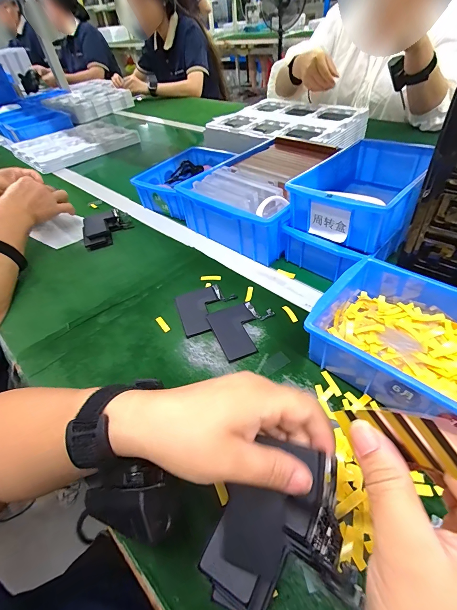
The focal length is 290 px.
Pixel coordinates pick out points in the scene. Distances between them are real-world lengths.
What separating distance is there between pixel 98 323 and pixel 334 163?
0.401 meters

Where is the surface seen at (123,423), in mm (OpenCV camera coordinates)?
(-64, 72, 177)

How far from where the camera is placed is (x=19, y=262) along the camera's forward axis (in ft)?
1.506

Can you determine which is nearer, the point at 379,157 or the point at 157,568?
the point at 157,568

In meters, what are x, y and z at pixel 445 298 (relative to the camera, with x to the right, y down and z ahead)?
(0.226, -0.006, 0.302)

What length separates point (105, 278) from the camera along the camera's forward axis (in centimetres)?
47.1

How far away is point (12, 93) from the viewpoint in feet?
4.526

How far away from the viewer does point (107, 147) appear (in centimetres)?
91.6

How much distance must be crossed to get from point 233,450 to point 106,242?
47.7 cm

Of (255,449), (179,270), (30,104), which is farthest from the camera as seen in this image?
(30,104)

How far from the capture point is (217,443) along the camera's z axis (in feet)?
0.523

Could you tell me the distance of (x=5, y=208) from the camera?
1.510 ft

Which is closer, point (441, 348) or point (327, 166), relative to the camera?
point (441, 348)

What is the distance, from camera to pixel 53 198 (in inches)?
21.05

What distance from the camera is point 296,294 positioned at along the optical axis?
15.77 inches

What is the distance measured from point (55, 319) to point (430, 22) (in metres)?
1.266

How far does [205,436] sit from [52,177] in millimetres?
924

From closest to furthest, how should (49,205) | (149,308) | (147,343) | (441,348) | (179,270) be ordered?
(441,348) → (147,343) → (149,308) → (179,270) → (49,205)

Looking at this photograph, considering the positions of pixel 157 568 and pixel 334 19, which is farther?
pixel 334 19

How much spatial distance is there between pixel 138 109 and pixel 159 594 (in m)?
1.729

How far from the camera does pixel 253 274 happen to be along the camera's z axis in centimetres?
43.4

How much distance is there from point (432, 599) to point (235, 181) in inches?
19.54

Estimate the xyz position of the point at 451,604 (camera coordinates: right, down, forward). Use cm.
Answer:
(7.5, 10.0, 9.8)
